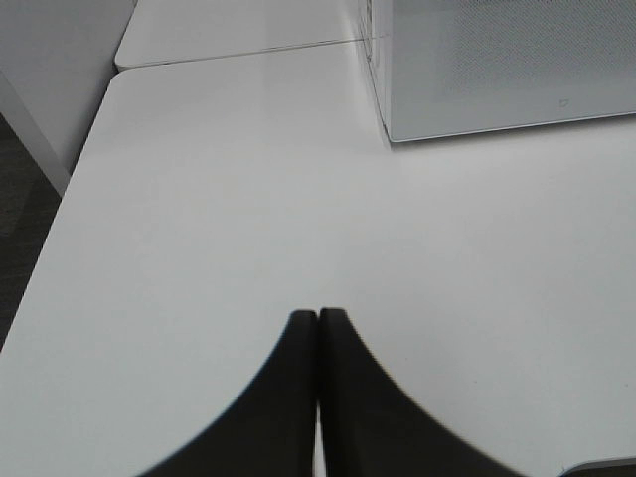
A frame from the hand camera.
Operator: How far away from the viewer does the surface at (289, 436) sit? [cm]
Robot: 6.7 cm
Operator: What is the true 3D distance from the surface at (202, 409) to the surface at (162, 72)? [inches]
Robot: 20.1 in
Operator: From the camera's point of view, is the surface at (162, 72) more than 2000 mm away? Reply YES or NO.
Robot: NO
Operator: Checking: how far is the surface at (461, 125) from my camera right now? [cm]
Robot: 51.4 cm
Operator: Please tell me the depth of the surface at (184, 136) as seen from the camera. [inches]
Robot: 23.8 in
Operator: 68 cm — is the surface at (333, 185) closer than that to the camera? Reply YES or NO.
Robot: YES
